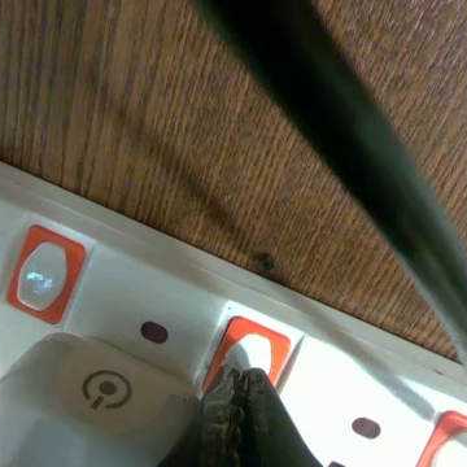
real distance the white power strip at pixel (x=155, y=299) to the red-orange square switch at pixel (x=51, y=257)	0.03m
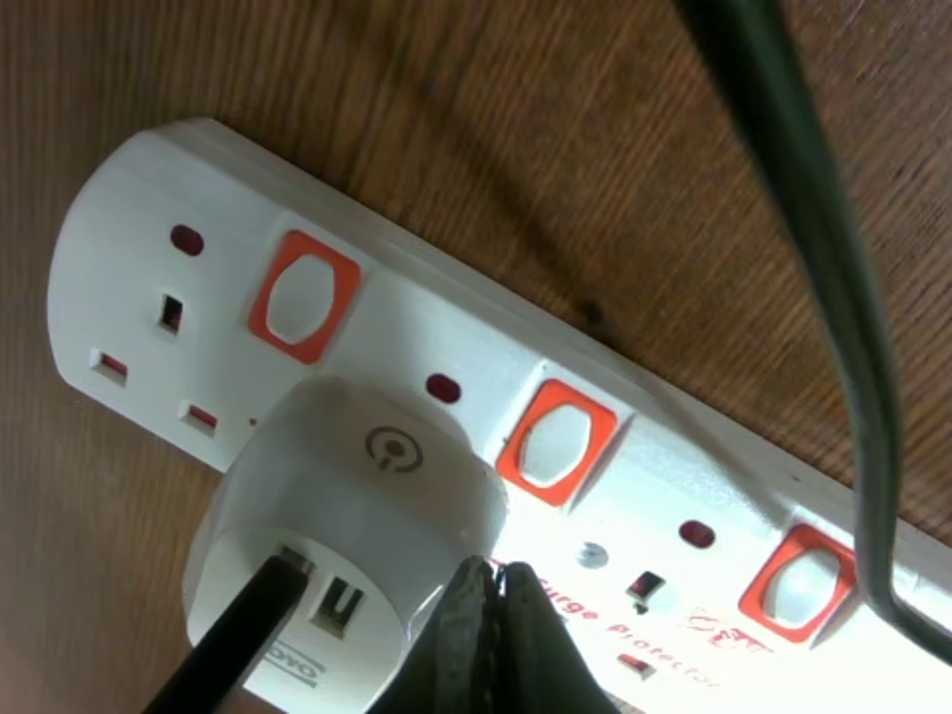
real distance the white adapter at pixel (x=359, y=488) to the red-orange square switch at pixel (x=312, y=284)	0.04m
